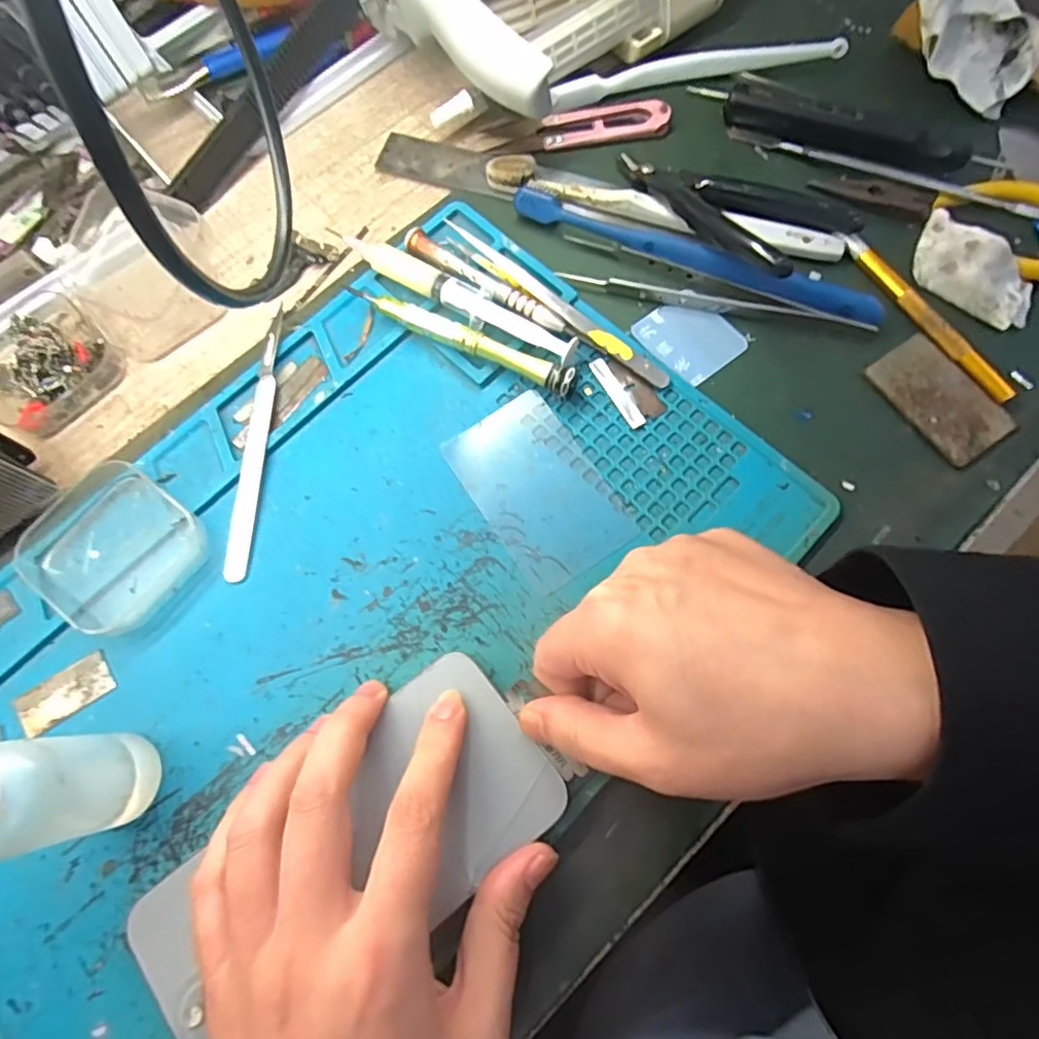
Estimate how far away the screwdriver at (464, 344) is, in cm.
28.7
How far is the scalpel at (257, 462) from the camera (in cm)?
27.9
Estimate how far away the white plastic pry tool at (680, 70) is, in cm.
33.4
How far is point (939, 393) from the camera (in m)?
0.274
